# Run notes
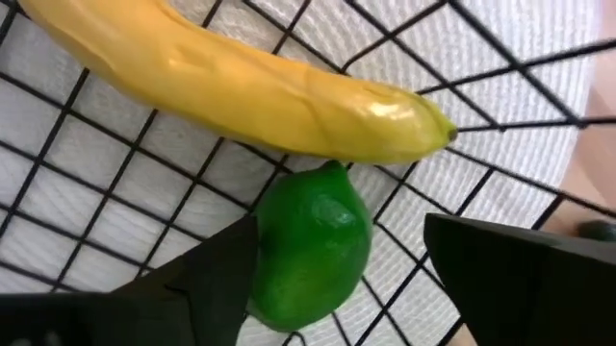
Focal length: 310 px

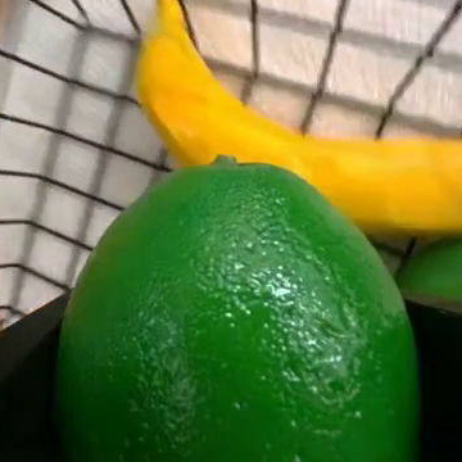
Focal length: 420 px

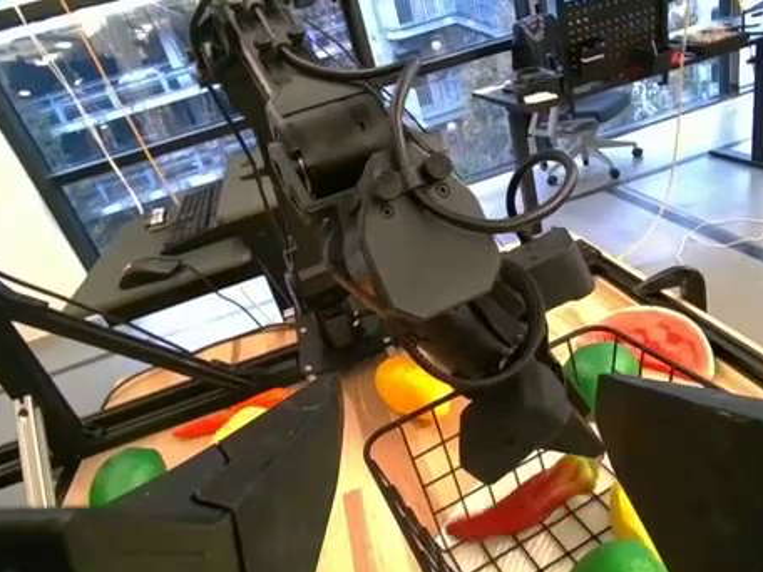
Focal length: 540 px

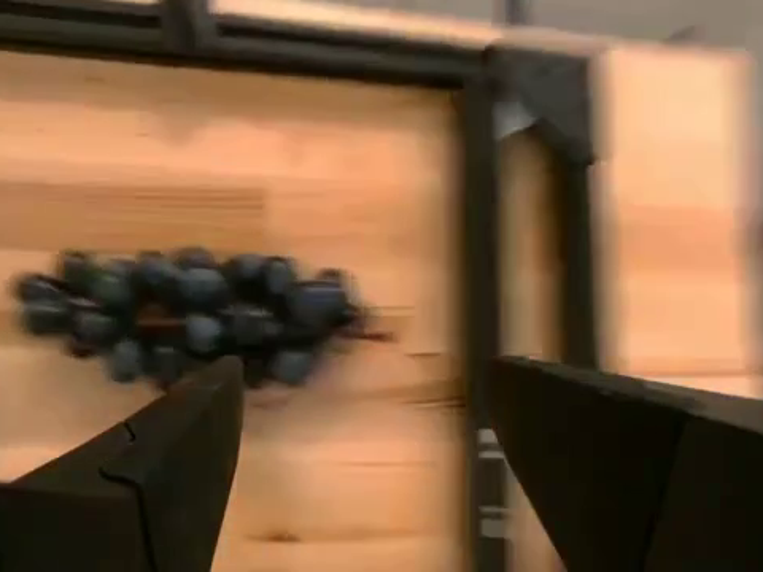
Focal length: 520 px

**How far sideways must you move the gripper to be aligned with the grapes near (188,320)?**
left 7.2cm

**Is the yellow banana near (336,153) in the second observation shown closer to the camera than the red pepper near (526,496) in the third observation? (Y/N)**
Y

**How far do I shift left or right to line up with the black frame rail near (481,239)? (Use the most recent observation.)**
right 7.0cm

